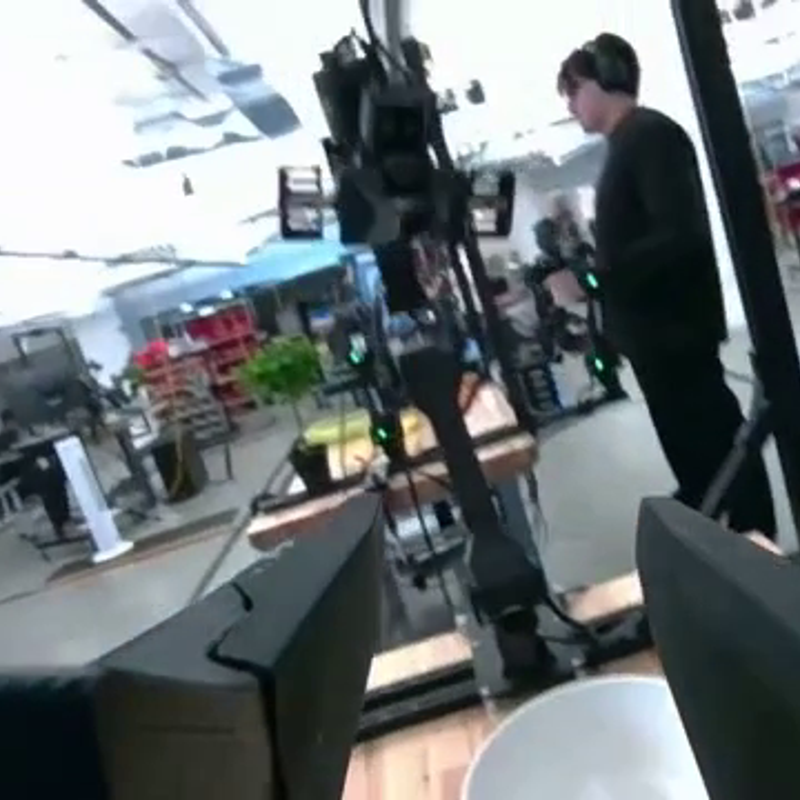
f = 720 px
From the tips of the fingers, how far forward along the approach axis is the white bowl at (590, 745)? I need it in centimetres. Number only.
25.3
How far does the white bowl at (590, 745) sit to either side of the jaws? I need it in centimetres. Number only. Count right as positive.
7.1
